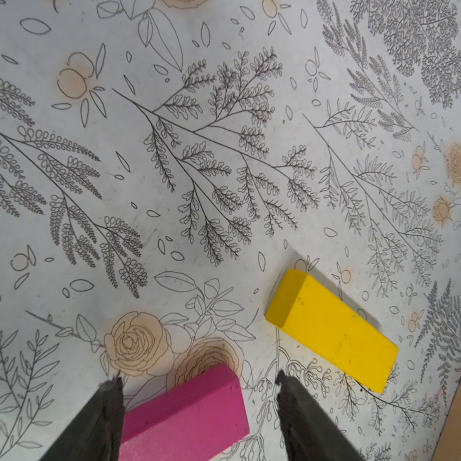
With the gripper opened to 6 centimeters, will the yellow block at pixel column 307, row 311 fit between the fingers? True or false?
true
At what distance from the camera does the yellow block at pixel column 307, row 311 appear? Roughly is fine. Reply in plain English.
Its depth is about 14 centimeters.
